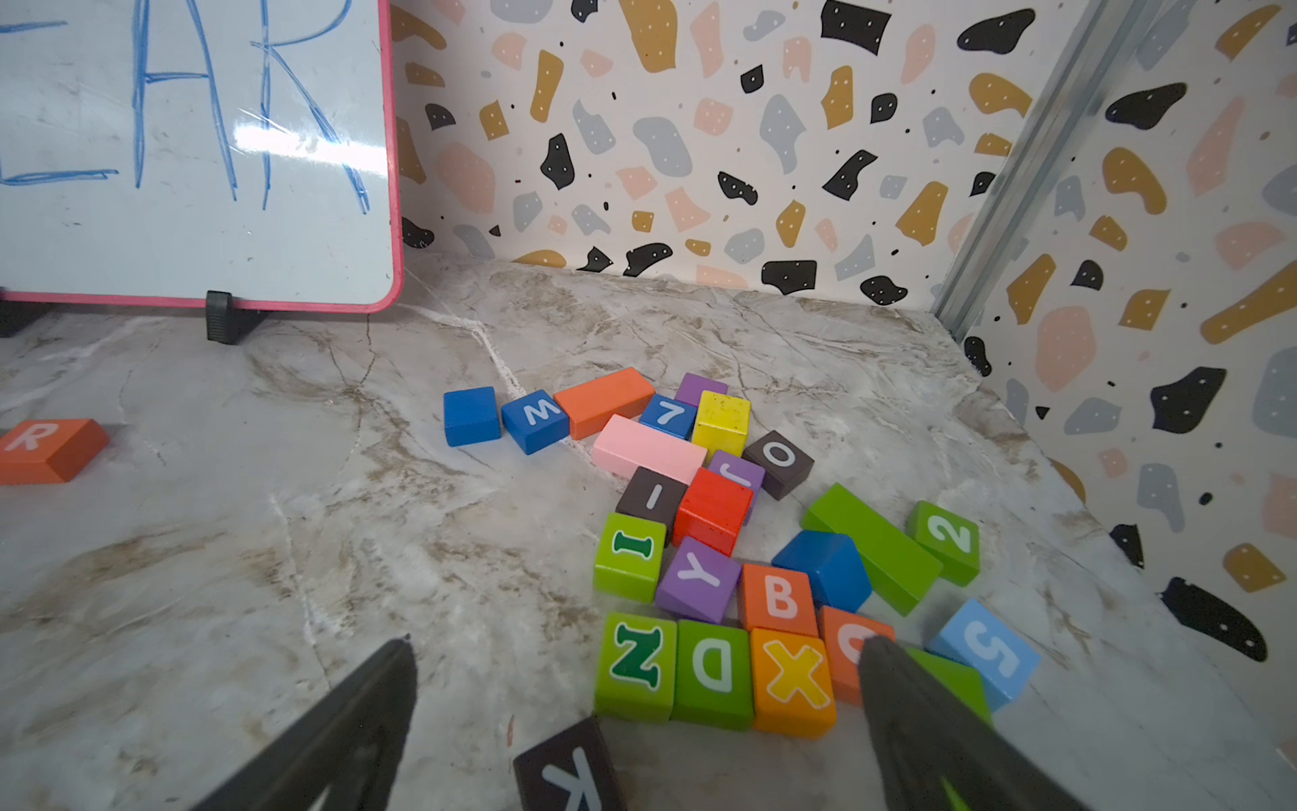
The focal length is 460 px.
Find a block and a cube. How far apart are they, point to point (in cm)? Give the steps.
Block: pixel (902, 570), depth: about 21.3 cm
Cube: pixel (713, 654), depth: about 17.7 cm
Gap across the image: about 9.6 cm
Depth gap = 21.3 - 17.7 = 3.6 cm
Straight-line distance = sqrt(gap across the image^2 + depth gap^2) = sqrt(9.6^2 + 3.6^2) = 10.3 cm
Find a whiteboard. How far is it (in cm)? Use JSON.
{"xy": [200, 133], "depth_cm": 29.2}
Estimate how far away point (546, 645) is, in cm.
18.8
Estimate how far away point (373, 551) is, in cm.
21.2
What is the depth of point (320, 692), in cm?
16.9
